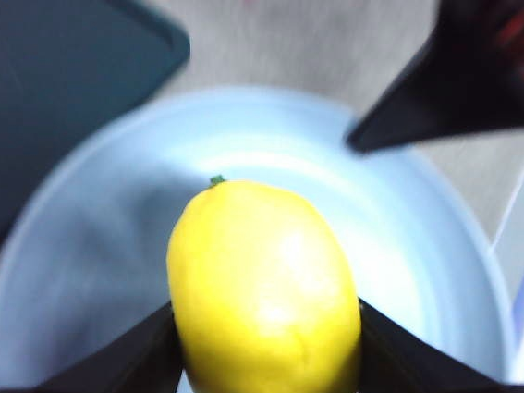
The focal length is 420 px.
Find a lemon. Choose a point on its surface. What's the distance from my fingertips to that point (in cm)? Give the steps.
Where the fingertips would meet: at (266, 307), depth ≈ 13.3 cm
Lemon: at (264, 300), depth ≈ 9.4 cm
Forward = object depth - fingertip depth = 9.4 - 13.3 = -3.9 cm
Right of the fingertips ≈ 0.0 cm
Down from the fingertips ≈ -0.9 cm
Straight-line distance = sqrt(forward^2 + right^2 + down^2) = sqrt((-3.9)^2 + 0.0^2 + (-0.9)^2) = 4.0 cm
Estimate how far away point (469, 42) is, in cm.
14.8
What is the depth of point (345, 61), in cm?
33.0
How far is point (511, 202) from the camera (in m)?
0.301
